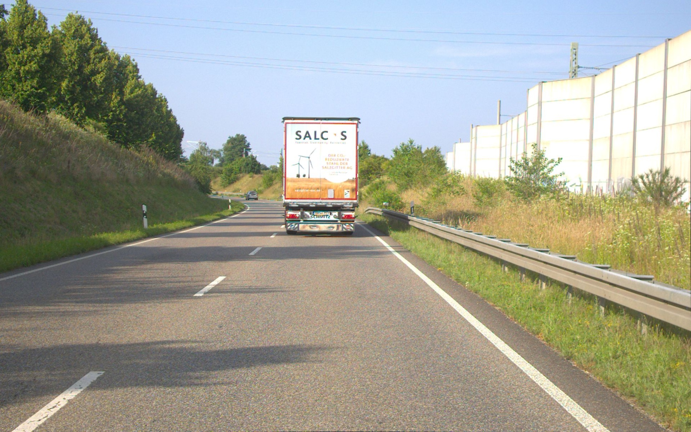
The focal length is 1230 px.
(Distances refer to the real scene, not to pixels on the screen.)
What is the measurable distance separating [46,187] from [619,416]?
131 ft

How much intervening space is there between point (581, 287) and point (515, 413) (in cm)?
749

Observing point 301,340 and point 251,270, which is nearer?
point 301,340

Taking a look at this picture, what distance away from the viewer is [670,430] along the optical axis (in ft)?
26.2

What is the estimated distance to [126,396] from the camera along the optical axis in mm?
9030

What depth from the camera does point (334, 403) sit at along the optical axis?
8900 mm

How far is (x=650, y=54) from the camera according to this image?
48.5 metres

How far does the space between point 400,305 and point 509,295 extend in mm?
1840

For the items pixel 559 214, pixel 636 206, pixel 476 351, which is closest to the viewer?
pixel 476 351

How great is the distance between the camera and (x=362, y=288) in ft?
63.1

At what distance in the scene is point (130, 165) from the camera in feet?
240

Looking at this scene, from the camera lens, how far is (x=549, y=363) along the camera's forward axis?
36.0ft

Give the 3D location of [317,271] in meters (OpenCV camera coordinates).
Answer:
(-0.48, 1.12, 23.22)

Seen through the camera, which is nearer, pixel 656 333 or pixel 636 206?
pixel 656 333

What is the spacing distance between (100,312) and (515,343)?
17.7 feet

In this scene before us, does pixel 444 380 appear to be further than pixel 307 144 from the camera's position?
No

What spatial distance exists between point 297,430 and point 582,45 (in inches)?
2341

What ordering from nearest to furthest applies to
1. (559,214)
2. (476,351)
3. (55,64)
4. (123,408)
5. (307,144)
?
(123,408), (476,351), (559,214), (307,144), (55,64)

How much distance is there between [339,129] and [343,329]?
27.6 meters

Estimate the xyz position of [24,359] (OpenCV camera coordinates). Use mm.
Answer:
(-2846, 1307, 11019)

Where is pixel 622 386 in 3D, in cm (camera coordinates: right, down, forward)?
(217, 135, 958)

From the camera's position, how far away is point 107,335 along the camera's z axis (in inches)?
505

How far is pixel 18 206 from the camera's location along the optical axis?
37.9 metres
